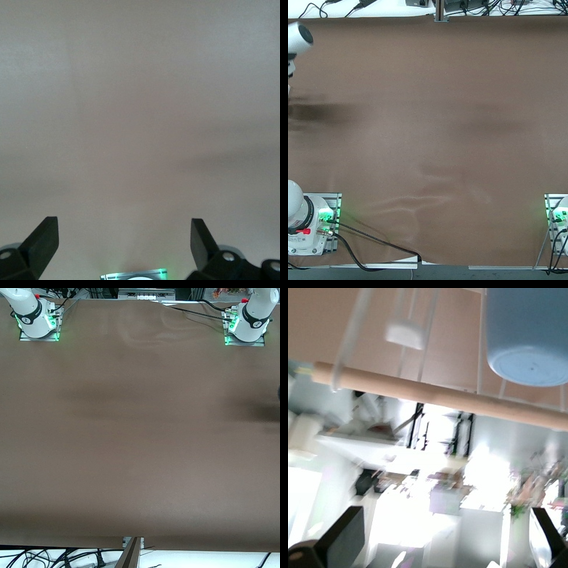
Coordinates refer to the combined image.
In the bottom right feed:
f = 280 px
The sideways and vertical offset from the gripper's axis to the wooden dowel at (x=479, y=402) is 1.9 cm right and 6.2 cm up.
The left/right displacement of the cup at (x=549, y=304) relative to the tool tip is 5.9 cm right.
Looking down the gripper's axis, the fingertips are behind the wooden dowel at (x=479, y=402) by 3.2 cm.
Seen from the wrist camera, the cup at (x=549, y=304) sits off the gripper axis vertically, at 12.1 cm up.
